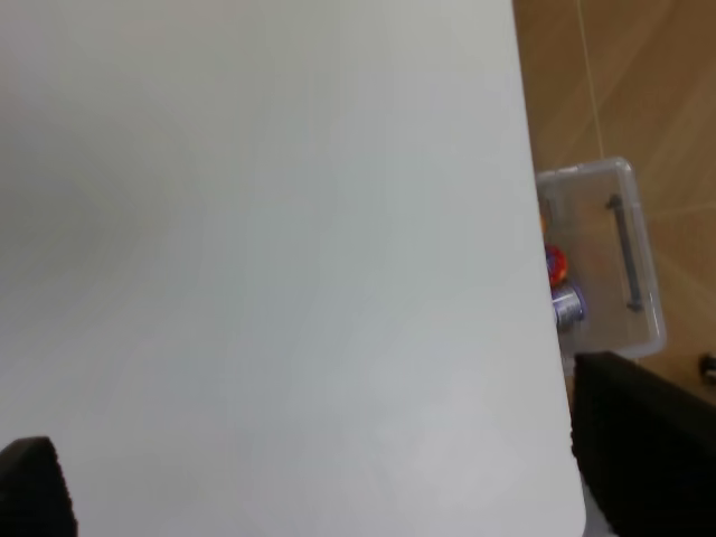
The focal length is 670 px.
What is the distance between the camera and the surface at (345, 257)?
Approx. 0.353 m
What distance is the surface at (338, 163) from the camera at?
Approx. 0.356 m
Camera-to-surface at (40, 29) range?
Approx. 0.353 m
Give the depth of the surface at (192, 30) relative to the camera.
Approx. 0.357 m
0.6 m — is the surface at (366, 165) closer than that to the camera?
Yes
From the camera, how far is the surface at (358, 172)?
Approx. 0.357 m
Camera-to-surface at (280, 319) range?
Approx. 0.348 m
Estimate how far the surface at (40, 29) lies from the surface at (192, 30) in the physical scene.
Approx. 0.078 m
